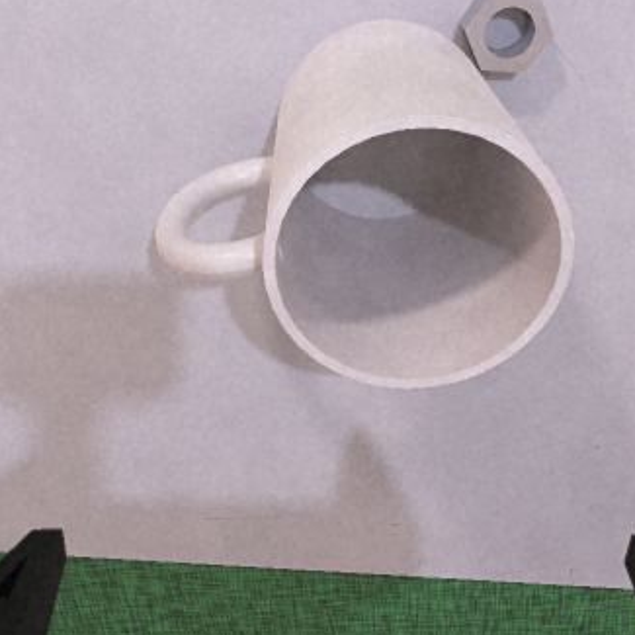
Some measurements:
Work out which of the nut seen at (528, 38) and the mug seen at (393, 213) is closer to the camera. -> It looks like the nut is nearer.
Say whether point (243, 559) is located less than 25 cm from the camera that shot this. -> no
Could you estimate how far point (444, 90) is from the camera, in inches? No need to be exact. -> 8 in or so.
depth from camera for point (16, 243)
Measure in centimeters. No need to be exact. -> About 31 cm from the camera.
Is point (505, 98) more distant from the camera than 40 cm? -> no
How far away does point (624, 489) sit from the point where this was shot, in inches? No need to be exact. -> Point (624, 489) sits about 15 in away.
